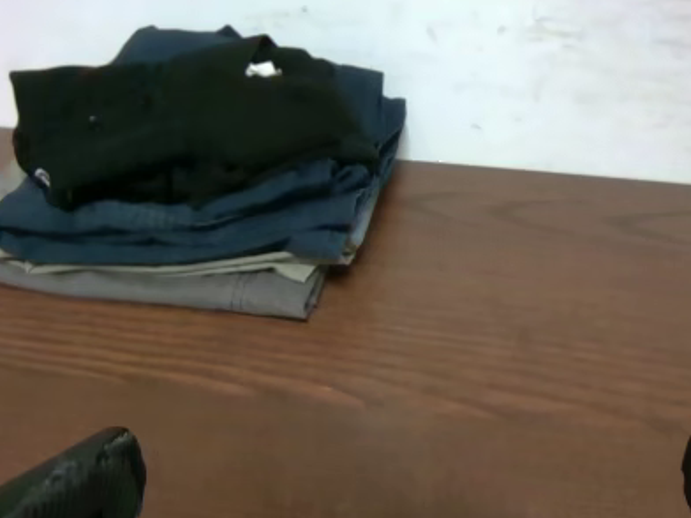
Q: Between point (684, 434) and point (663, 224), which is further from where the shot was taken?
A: Seen from the camera, of point (663, 224) and point (684, 434) the further one is point (663, 224).
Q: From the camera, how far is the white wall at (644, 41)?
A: The white wall at (644, 41) is at a depth of 49.5 centimeters.
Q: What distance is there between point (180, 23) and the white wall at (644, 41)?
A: Point (180, 23) and the white wall at (644, 41) sit about 43.6 centimeters from each other.
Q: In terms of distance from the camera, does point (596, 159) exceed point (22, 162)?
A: Yes.
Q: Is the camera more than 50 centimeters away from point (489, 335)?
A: No.
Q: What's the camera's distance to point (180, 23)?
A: The estimated depth of point (180, 23) from the camera is 56.1 centimeters.
